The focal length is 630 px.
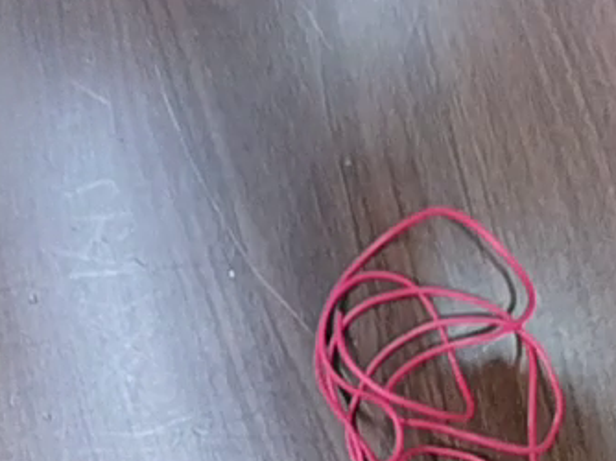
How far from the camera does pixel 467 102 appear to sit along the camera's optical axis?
0.20 meters

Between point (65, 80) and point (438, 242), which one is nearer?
point (438, 242)

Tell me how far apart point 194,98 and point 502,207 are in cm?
11.1

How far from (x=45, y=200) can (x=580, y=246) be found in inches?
7.41

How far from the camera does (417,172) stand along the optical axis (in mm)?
197

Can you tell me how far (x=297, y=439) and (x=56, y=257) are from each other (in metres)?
0.11

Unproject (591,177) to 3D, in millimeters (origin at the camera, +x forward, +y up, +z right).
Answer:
(186, 16, 91)

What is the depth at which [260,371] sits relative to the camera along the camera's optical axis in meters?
0.20

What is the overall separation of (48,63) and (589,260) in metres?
0.21

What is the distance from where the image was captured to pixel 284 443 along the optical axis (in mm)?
195

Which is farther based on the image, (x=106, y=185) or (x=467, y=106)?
(x=106, y=185)

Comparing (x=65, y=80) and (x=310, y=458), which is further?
(x=65, y=80)

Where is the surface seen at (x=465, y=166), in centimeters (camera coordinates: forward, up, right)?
(19.4, 2.0, 5.0)

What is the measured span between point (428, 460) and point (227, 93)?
5.46 inches

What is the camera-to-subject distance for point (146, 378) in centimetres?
20.6

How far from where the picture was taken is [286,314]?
20.0cm

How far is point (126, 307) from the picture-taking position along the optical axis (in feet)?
0.69

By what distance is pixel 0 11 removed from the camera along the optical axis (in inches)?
9.30

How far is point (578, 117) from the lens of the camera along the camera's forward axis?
189 millimetres

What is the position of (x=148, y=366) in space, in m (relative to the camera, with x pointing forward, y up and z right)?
(0.206, -0.046, -0.055)
